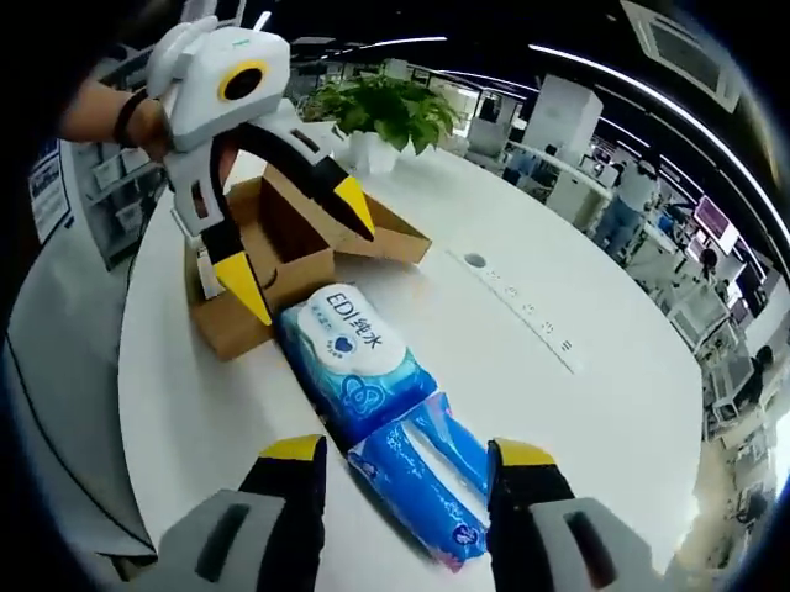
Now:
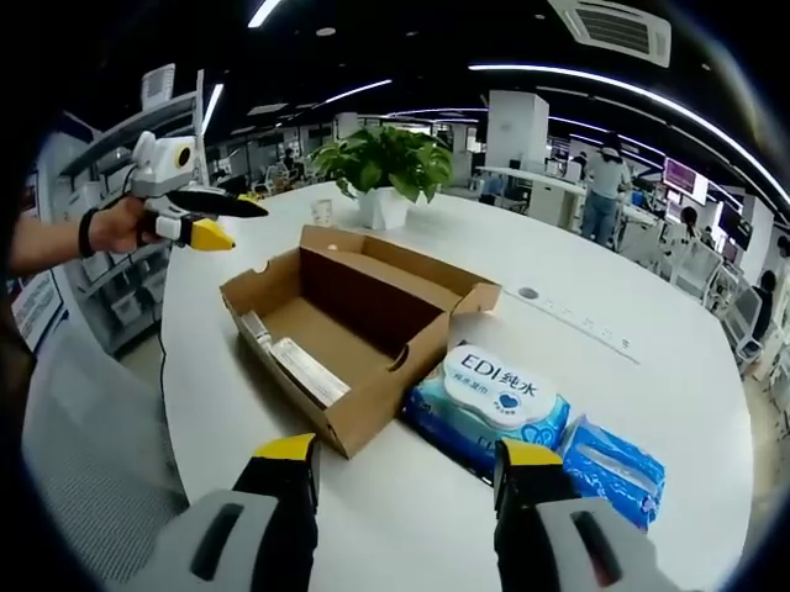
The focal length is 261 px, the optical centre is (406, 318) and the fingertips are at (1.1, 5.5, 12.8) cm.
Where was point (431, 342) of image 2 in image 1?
[313, 273]
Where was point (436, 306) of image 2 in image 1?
[324, 240]
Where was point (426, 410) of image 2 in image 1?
[285, 333]
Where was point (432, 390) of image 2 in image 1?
[290, 314]
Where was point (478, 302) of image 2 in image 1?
[383, 249]
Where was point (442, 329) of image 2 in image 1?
[327, 264]
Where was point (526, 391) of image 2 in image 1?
[369, 342]
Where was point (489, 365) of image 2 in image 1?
[350, 307]
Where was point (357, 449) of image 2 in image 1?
[232, 354]
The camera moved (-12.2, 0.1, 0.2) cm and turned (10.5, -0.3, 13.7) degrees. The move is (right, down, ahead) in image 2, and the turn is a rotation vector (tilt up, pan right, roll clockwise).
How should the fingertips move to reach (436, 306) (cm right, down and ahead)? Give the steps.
Match in image 1: (324, 240)
Lens distortion: small
With the camera's turn undone = (324, 240) rotated by (-10.5, 0.3, -13.7) degrees = (318, 310)
Parallax in x = 318 − 436 = -118 px
Pixels from centre = 318 − 406 = -88 px
Depth = (focal length × move right − pixels from centre × move ahead) / parallax = (261 × (-12.2) − (-88) × 0.2) / (-118) = (-3184.2 − (-17.6)) / (-118) = -3166.6 / (-118) = 26.8 cm
Right of the camera = (x − centre x) × depth / focal length = (436 − 406) × 26.8 / 261 = 3.1 cm
Down from the camera = (y − centre y) × depth / focal length = (306 − 318) × 26.8 / 261 = -1.2 cm
From the fingertips = (right, down, depth) − fingertips = (3.1, -1.2, 26.8) − (1.1, 5.5, 12.8) = (2.0, -6.7, 14.0) cm
Would closing now pinch that exact spot? no
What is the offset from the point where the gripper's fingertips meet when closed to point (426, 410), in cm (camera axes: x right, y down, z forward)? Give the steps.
Match in image 1: (285, 333)
Lens distortion: too large to triangulate
Depth by eye ≈ 22.2 cm
Right of the camera ≈ 1.8 cm
Down from the camera ≈ 8.2 cm
From the fingertips = (right, down, depth) − fingertips = (1.8, 8.2, 22.2) − (1.1, 5.5, 12.8) = (0.7, 2.7, 9.4) cm
Would closing now pinch that exact spot? no
